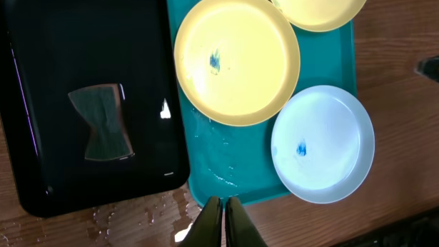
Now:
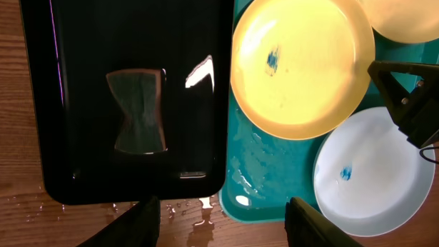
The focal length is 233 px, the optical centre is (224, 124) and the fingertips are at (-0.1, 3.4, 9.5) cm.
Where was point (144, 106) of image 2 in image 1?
[106, 116]
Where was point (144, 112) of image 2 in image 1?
[107, 121]
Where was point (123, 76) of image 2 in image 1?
[83, 92]
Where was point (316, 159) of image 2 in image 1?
[272, 142]
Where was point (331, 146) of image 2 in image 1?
[283, 128]
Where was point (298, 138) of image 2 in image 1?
[250, 124]
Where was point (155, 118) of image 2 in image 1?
[119, 125]
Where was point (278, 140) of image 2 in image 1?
[235, 131]
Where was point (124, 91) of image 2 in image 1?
[86, 105]
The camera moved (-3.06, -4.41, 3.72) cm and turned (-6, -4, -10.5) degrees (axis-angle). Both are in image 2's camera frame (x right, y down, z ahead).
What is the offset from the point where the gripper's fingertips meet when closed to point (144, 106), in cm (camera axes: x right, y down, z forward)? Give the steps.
Match in image 1: (106, 116)
Lens distortion: small
Corrected for the turn = (106, 116) rotated by (6, 4, 10.5) degrees = (130, 73)
Shift in y = 73 - 106 = -33 px
Pixels from centre = 73 - 124 = -51 px
Depth = (focal length · move down - pixels from centre · move ahead) / shift = (233 · (-4.41) - (-51) · 3.72) / (-33) = (-1027.53 - (-189.72)) / (-33) = -837.81 / (-33) = 25.4 cm
Right of the camera = (x - centre x) · depth / focal length = (144 - 224) · 25.4 / 233 = -8.7 cm
Down from the camera = (y - centre y) · depth / focal length = (106 - 124) · 25.4 / 233 = -2.0 cm
From the fingertips = (right, down, depth) - fingertips = (-8.7, -2.0, 25.4) - (-0.1, 3.4, 9.5) = (-8.6, -5.4, 15.9) cm
Between the fingers? no
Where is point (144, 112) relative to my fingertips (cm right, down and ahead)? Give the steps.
Match in image 1: (107, 121)
Lens distortion: small
Corrected for the turn = (107, 121) rotated by (6, 4, 10.5) degrees = (130, 78)
Shift in y = 78 - 112 = -34 px
Pixels from centre = 78 - 124 = -46 px
Depth = (focal length · move down - pixels from centre · move ahead) / shift = (233 · (-4.41) - (-46) · 3.72) / (-34) = (-1027.53 - (-171.12)) / (-34) = -856.41 / (-34) = 25.2 cm
Right of the camera = (x - centre x) · depth / focal length = (144 - 224) · 25.2 / 233 = -8.7 cm
Down from the camera = (y - centre y) · depth / focal length = (112 - 124) · 25.2 / 233 = -1.3 cm
From the fingertips = (right, down, depth) - fingertips = (-8.7, -1.3, 25.2) - (-0.1, 3.4, 9.5) = (-8.6, -4.7, 15.7) cm
Between the fingers? no
